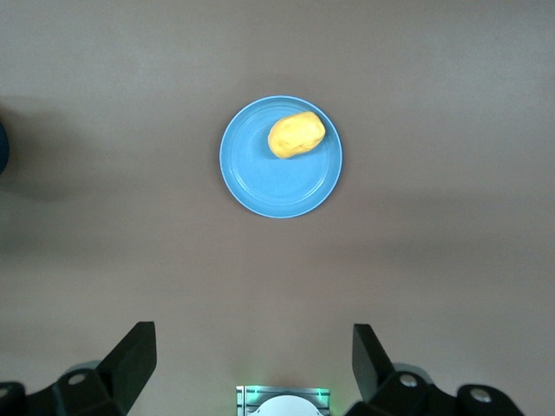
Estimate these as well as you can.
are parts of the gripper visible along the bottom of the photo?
yes, they are
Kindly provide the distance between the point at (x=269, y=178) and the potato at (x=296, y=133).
roughly 3.8 in
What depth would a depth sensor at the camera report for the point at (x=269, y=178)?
roughly 22.3 in
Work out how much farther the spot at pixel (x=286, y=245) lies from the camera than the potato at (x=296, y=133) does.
roughly 3.8 in
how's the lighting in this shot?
it's soft and a bit dim, with blurry shadows on the surface.
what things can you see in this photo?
blue plate, yellow lumpy object, black gripper parts, dark blue object at the edge
